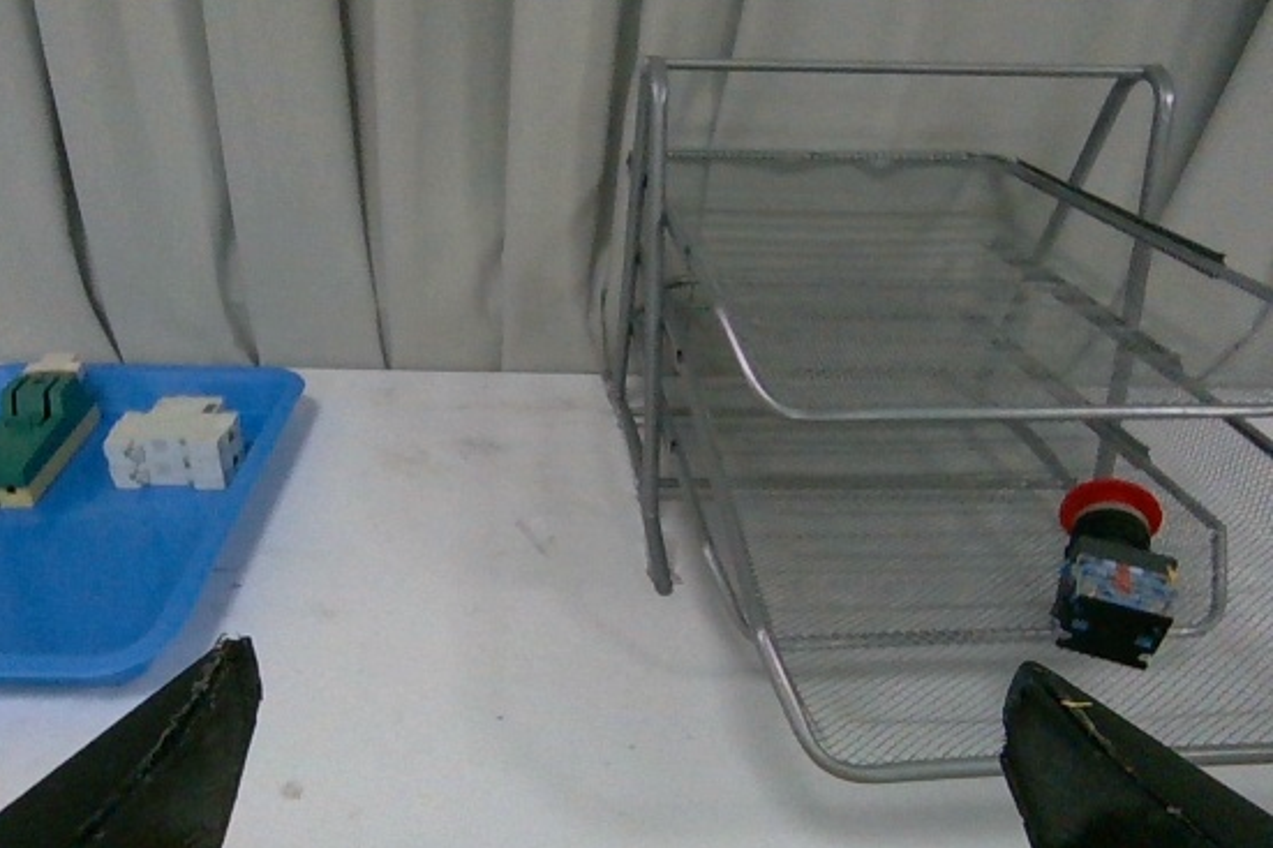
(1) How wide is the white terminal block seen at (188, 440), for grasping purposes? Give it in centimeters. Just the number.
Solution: 8.2
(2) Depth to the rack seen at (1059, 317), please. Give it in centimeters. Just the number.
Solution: 65.1
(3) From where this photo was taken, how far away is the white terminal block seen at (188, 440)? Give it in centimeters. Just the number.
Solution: 56.7
